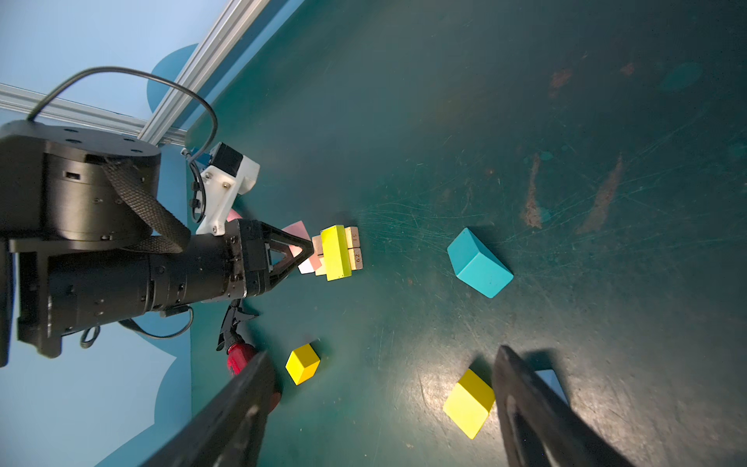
State the distance between the gripper fingertips and the pale-blue cube at (481,271). A rough figure will do.
=> That's about 160 mm.
how much distance between gripper fingers and the yellow cube at (468,406)
A rough figure will do.
=> Estimated at 176 mm.
